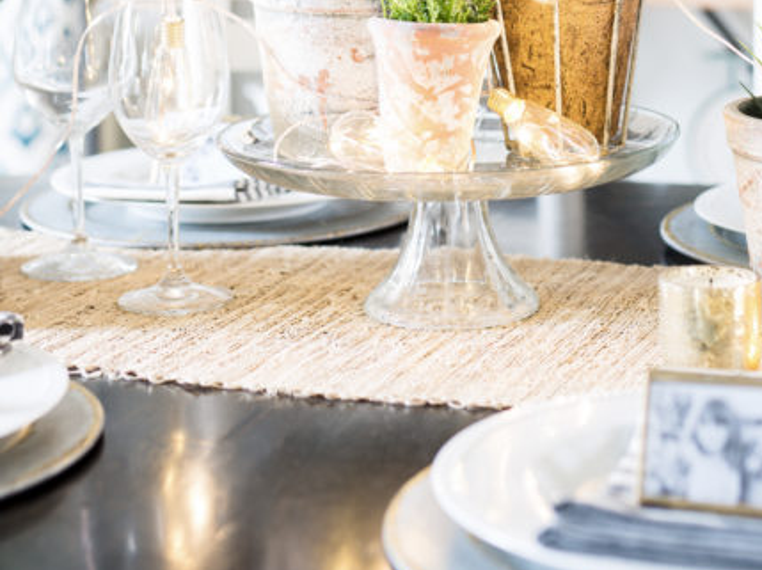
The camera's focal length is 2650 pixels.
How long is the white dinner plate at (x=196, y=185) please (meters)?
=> 0.214 m
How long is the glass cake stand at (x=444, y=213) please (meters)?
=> 0.287 m
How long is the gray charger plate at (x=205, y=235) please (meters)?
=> 0.296 m
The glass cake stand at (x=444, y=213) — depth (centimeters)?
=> 180.8 cm
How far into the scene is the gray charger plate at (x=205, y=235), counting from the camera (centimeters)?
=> 201.1 cm
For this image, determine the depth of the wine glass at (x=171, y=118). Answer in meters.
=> 1.809 m
